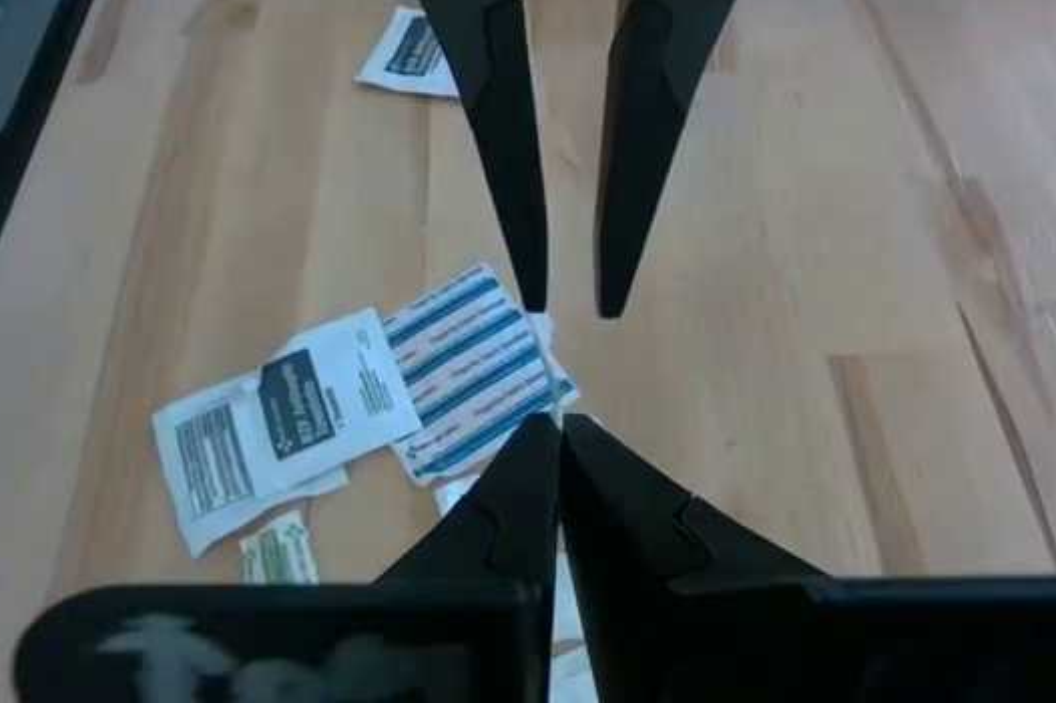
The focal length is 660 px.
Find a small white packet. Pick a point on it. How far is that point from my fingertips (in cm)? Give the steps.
Where the fingertips would meet: at (573, 450), depth ≈ 10.9 cm
Small white packet: at (278, 549), depth ≈ 19.8 cm
Ahead = object depth - fingertip depth = 19.8 - 10.9 = 8.9 cm
Right of the fingertips ≈ -8.1 cm
Down from the fingertips ≈ 4.5 cm
Distance = sqrt(ahead^2 + right^2 + down^2) = sqrt(8.9^2 + (-8.1)^2 + 4.5^2) = 12.8 cm
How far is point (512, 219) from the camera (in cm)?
11.3
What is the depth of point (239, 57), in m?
0.306
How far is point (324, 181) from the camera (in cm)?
26.4
